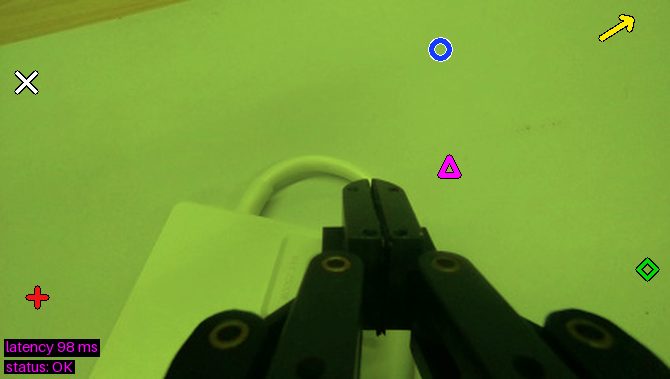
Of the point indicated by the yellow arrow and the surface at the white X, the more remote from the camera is the point indicated by the yellow arrow.
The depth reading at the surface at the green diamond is 13.9 centimeters.
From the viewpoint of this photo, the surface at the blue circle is 19.9 centimeters away.
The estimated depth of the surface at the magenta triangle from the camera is 16.1 centimeters.
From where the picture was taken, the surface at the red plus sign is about 13.0 centimeters away.
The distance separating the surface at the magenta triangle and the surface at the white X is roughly 22.4 centimeters.
